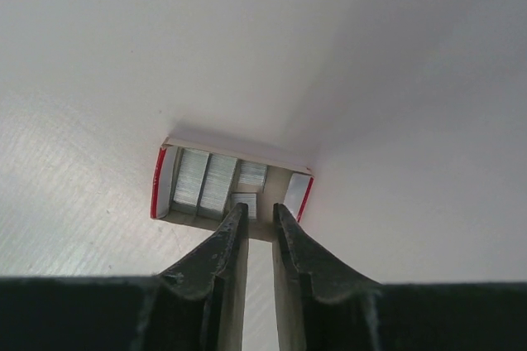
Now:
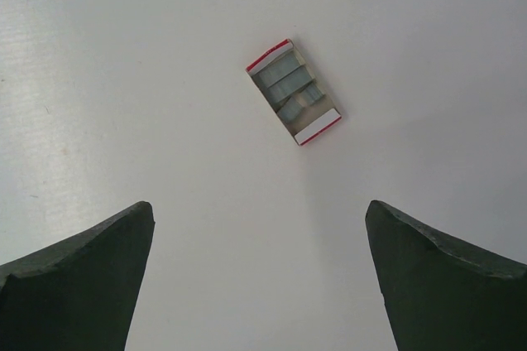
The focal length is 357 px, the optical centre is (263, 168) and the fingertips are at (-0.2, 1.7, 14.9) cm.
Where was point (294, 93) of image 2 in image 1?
[233, 183]
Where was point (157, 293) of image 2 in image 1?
out of view
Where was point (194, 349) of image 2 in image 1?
out of view
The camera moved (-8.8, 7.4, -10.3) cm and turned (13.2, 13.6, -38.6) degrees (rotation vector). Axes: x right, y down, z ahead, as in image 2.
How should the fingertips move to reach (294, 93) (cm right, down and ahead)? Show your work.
Same point in image 1: (233, 183)
Lens distortion: small
With the camera's turn undone = (233, 183) rotated by (-13.2, -13.6, 38.6) degrees = (117, 211)
Parallax in x = 117 - 294 = -177 px
Pixels from centre = 117 - 263 = -146 px
Depth = (focal length * move right - pixels from centre * move ahead) / parallax = (357 * (-8.8) - (-146) * (-10.3)) / (-177) = (-3141.6 - 1503.8) / (-177) = -4645.4 / (-177) = 26.2 cm
Right of the camera = (x - centre x) * depth / focal length = (294 - 263) * 26.2 / 357 = 2.3 cm
Down from the camera = (y - centre y) * depth / focal length = (93 - 168) * 26.2 / 357 = -5.5 cm
From the fingertips = (right, down, depth) - fingertips = (2.3, -5.5, 26.2) - (-0.2, 1.7, 14.9) = (2.5, -7.2, 11.3) cm
Would the fingertips close on that exact spot? no
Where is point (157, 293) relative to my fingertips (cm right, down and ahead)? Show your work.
Same point in image 1: out of view, so can't triangulate
Estimated depth: about 28.0 cm
Right of the camera = (x - centre x) * depth / focal length = (157 - 263) * 28.0 / 357 = -8.3 cm
Down from the camera = (y - centre y) * depth / focal length = (293 - 168) * 28.0 / 357 = 9.8 cm
From the fingertips = (right, down, depth) - fingertips = (-8.3, 9.8, 28.0) - (-0.2, 1.7, 14.9) = (-8.1, 8.1, 13.1) cm
Would the fingertips close on that exact spot? no
